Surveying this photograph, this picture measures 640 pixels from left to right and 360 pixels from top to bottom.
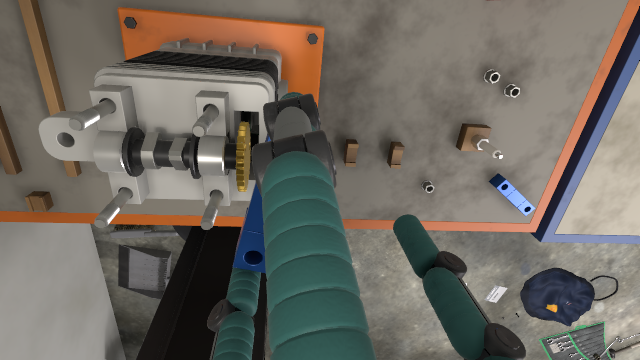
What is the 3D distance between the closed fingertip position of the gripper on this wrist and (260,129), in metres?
0.10

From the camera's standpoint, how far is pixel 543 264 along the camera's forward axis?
1718 millimetres

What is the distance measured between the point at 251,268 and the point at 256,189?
0.159 ft

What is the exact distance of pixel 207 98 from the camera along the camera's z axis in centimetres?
21.1

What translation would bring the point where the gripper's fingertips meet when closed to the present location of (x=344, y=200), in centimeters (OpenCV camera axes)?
(3.6, 1.3, 31.7)

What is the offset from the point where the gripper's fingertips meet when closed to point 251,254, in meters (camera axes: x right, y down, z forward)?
(-0.037, 0.024, 0.009)

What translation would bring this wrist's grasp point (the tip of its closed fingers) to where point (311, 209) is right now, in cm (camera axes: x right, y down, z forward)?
(-0.1, -1.2, -11.4)

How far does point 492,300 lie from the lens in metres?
1.81

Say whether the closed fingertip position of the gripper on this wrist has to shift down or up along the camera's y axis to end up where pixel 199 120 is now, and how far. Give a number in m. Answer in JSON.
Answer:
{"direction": "up", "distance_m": 0.050}

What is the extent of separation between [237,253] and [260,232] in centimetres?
1.8

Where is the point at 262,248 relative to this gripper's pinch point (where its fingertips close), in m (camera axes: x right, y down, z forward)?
(-0.029, 0.018, -0.003)

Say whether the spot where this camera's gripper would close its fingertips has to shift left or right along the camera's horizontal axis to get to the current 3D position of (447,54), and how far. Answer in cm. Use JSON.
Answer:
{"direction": "right", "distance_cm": 15.6}

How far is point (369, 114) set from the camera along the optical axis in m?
0.43

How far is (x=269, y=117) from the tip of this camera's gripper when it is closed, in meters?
0.07

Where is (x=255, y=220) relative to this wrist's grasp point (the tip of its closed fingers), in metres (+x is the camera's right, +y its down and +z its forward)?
(-0.031, 0.003, -0.011)

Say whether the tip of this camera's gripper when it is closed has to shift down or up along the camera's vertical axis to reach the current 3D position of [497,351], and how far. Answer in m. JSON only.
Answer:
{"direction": "down", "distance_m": 0.043}

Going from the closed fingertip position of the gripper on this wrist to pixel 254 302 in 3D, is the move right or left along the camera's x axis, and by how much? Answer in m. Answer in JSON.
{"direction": "left", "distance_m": 0.032}

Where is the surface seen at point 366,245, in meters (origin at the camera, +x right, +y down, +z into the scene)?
(0.216, 0.304, 1.555)

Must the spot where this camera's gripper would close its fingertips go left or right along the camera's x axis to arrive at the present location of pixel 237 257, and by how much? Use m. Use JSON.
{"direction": "left", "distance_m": 0.042}
